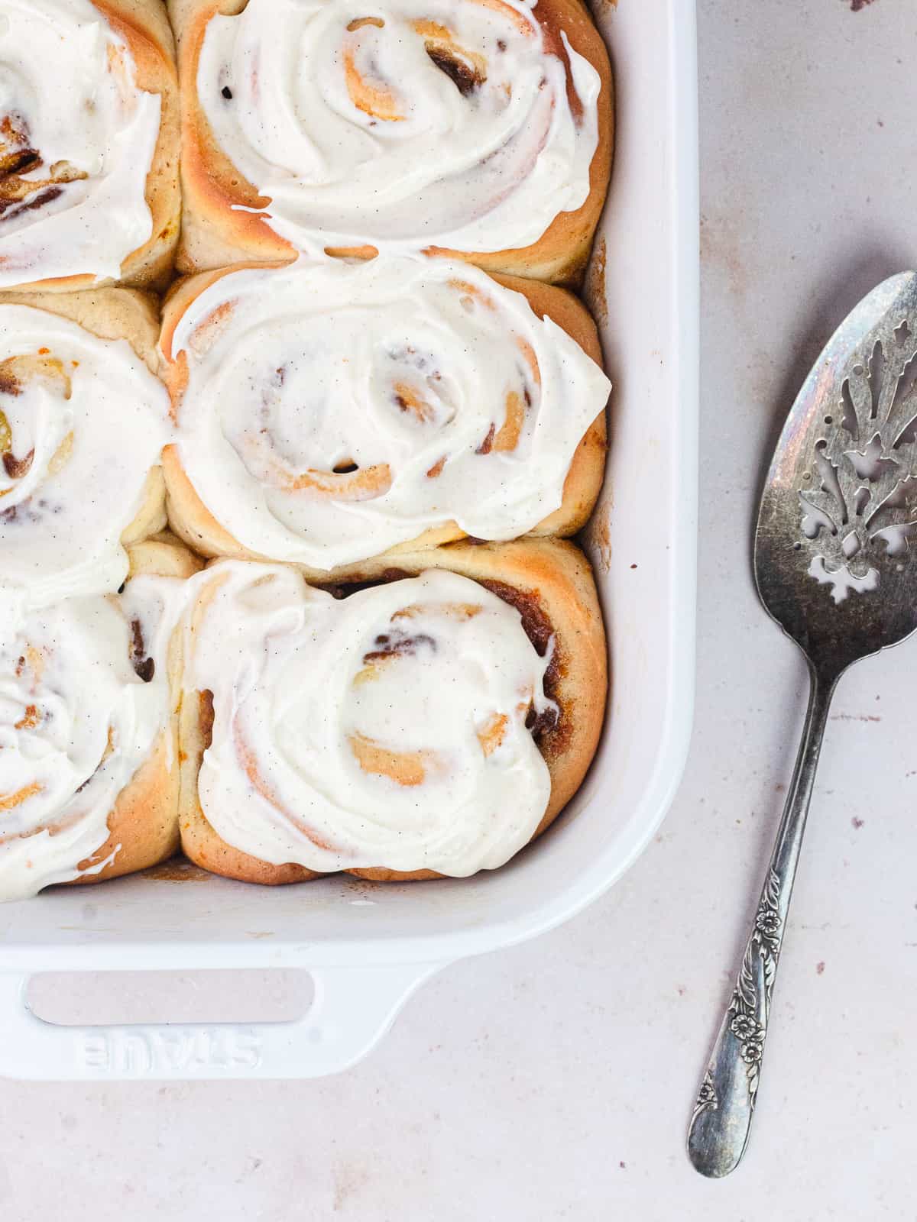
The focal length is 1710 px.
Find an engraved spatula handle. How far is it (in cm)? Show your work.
Pixel: (757, 974)
Edges: (709, 1172), (827, 677)
Size in the image = √((827 − 709)² + (1172 − 677)²) = 509 px
Actual size ≈ 12.4 cm
Distance = focal length × actual size / size in the image = 1710 × 12.4 / 509 = 41.7 cm
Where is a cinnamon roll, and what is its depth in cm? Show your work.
Pixel: (377, 409)
Edges: (179, 413), (604, 402)
Size in the image = √((604 − 179)² + (413 − 402)²) = 425 px
Actual size ≈ 9.0 cm
Distance = focal length × actual size / size in the image = 1710 × 9.0 / 425 = 36.2 cm
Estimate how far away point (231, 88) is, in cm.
36.6
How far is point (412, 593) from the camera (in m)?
0.367
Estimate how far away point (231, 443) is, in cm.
36.2
